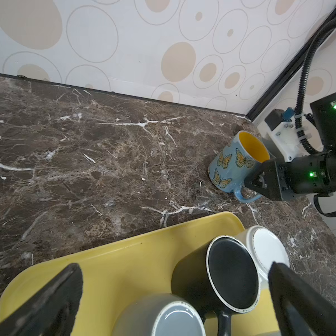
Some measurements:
Which way, and how far, should the hand shift sideways to be centered on the grey mug at (166, 316)?

left 0.008 meters

Along the tool's pointing axis, how far past the tip is the blue butterfly mug at (235, 166)?

0.285 meters

How far back from the lens is the grey mug at (166, 316)?

0.165 meters

The grey mug at (166, 316): how far above or below the gripper axis, as the wrist camera sees it?

down 0.095 meters

I need to line up with the blue butterfly mug at (235, 166). How far sideways?

right 0.127 meters

